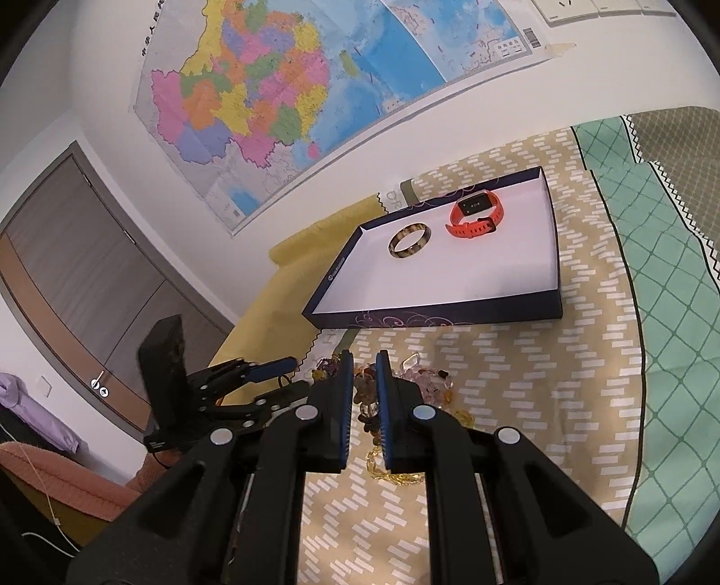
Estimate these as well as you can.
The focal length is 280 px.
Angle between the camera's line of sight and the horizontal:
29°
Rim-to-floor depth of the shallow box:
26 mm
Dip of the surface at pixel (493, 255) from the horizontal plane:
2°
